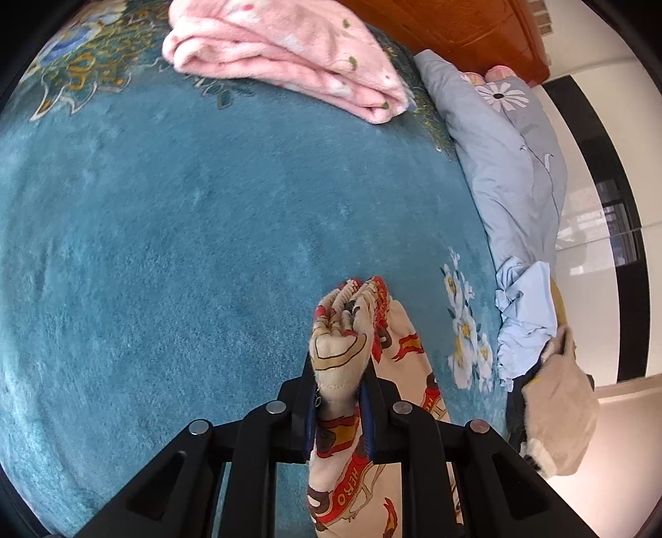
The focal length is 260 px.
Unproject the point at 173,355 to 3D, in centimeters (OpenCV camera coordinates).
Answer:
(-8.1, 3.3, 10.8)

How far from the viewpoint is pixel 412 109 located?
0.38 m

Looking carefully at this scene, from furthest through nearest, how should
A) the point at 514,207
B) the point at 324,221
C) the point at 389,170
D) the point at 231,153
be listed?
the point at 514,207 > the point at 389,170 > the point at 324,221 > the point at 231,153

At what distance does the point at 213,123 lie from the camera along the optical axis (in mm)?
139

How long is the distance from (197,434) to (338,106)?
0.31 meters

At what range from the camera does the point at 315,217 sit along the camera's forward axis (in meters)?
0.18

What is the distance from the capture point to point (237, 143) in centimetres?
15.0

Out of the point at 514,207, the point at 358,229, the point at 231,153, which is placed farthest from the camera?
the point at 514,207

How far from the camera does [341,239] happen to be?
19.5 centimetres

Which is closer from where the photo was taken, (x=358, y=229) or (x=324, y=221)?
(x=324, y=221)

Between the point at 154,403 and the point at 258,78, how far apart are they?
0.26 meters

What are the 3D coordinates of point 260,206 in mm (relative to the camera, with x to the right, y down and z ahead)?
(-48, -55, 156)

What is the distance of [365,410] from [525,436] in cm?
56.1

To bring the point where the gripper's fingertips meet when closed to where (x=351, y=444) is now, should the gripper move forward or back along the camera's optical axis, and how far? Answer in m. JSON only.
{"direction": "back", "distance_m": 0.034}

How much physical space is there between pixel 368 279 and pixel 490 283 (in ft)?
1.09

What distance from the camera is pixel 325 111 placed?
21.9 centimetres

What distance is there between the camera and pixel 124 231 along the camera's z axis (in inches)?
3.89

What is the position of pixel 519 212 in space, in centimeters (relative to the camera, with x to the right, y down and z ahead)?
(39.7, -16.9, 42.2)

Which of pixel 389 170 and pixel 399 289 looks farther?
pixel 389 170

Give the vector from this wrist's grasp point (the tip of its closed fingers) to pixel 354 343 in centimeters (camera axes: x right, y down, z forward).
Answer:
(0.8, -1.4, -3.5)

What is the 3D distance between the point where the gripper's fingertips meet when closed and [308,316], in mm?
42

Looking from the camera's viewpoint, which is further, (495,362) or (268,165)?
(495,362)

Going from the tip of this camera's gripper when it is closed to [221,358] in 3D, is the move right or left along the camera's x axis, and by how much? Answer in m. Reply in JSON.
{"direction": "left", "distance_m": 0.061}

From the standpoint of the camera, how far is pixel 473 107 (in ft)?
1.26

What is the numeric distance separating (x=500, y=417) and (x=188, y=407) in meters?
0.50

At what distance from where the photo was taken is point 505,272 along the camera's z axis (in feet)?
1.34

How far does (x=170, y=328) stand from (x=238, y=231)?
0.07 metres
